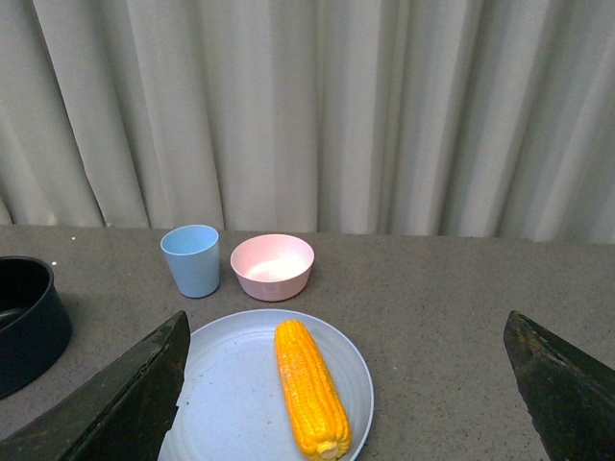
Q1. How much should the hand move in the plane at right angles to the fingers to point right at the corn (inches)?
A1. Translate 0.0 in left and 9.0 in down.

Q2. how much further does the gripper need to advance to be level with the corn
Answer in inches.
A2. Roughly 5.2 in ahead of the tips.

